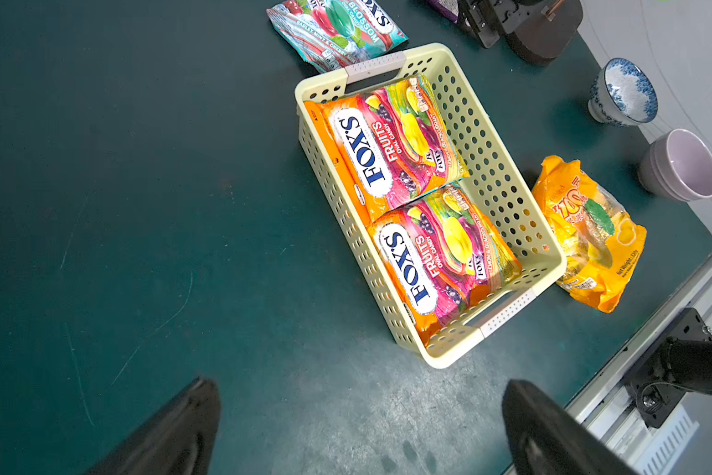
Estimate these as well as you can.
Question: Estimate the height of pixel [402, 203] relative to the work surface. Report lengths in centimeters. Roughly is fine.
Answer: roughly 5 cm

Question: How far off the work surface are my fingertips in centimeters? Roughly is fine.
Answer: roughly 25 cm

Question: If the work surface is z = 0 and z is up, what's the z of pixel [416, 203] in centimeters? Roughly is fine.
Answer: roughly 4 cm

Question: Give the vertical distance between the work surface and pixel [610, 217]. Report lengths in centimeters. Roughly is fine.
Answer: roughly 6 cm

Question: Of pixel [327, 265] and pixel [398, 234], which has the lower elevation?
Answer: pixel [327, 265]

